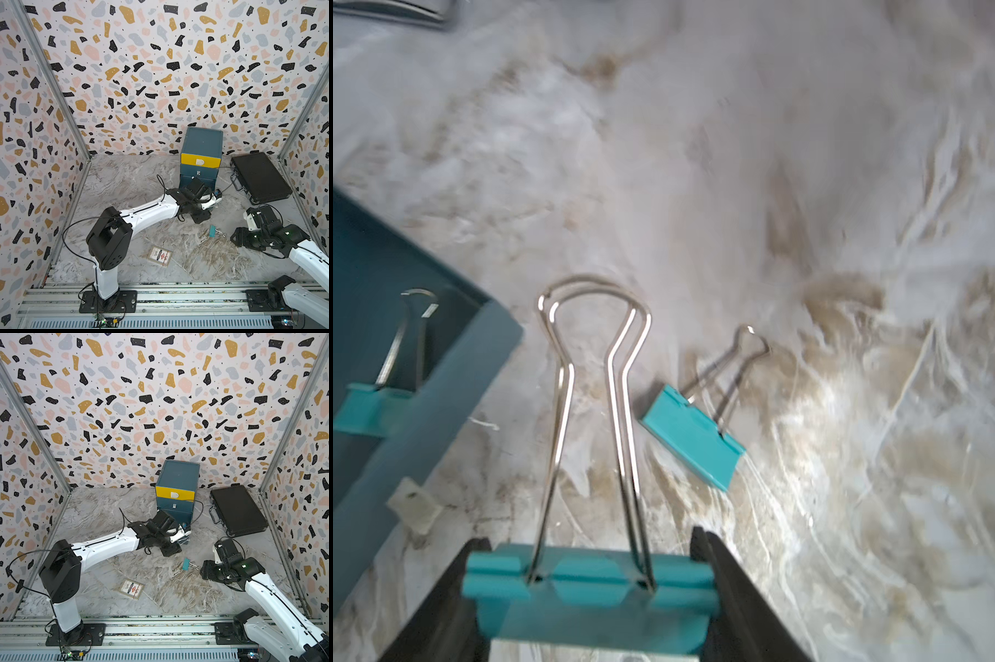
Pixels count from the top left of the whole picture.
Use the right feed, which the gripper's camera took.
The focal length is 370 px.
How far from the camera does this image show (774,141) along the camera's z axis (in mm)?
235

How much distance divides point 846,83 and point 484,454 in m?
0.287

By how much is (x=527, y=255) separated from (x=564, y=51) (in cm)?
12.4

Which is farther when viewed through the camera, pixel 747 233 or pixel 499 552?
pixel 747 233

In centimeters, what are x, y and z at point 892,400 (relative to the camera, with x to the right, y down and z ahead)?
(11.5, 3.5, 22.1)

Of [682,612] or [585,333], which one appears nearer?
[682,612]

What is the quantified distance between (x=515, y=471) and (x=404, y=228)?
0.144 metres

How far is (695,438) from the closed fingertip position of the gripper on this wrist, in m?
0.102

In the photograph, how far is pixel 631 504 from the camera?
0.616 feet

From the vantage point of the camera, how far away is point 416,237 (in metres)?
0.191

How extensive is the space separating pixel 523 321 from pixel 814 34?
238 mm

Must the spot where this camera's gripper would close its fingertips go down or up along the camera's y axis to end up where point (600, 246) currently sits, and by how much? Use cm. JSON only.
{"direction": "up", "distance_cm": 9.8}

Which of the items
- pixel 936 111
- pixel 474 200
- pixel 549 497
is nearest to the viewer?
pixel 549 497

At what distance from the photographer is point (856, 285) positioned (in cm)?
22.9

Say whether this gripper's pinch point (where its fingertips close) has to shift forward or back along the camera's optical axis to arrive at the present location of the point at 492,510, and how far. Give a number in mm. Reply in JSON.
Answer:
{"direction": "forward", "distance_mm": 84}

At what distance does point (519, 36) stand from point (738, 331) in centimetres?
21.3

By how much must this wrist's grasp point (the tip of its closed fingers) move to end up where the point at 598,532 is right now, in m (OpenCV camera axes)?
(-0.015, 0.043, 0.092)

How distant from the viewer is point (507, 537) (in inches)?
6.89

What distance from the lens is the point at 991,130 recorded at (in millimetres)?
258

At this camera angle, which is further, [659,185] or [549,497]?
[659,185]

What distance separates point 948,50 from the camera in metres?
0.263

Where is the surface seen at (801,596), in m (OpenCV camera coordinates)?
(0.066, 0.123, 0.197)

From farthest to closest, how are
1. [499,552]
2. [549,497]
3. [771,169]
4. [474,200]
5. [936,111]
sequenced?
[936,111]
[771,169]
[474,200]
[549,497]
[499,552]

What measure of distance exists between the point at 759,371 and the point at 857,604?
0.378 ft

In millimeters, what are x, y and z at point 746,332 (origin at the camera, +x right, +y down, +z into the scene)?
(42, 1, 214)

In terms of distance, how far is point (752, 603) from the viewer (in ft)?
0.236

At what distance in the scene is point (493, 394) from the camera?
18.5 centimetres
